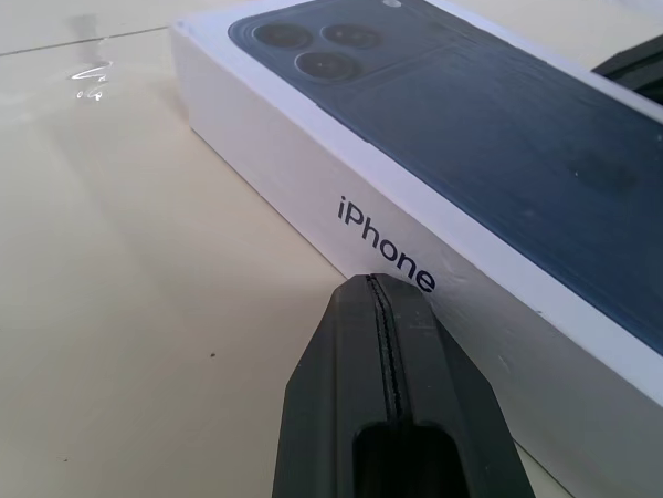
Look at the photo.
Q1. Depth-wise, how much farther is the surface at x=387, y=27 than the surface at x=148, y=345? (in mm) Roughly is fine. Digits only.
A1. 43

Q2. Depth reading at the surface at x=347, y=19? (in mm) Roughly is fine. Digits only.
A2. 137

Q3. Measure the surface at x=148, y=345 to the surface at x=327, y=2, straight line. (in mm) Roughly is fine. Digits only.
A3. 121

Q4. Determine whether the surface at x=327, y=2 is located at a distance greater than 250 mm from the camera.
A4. No

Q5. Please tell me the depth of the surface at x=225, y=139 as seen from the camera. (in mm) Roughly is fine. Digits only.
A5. 130

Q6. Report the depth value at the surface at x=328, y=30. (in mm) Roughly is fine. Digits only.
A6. 130

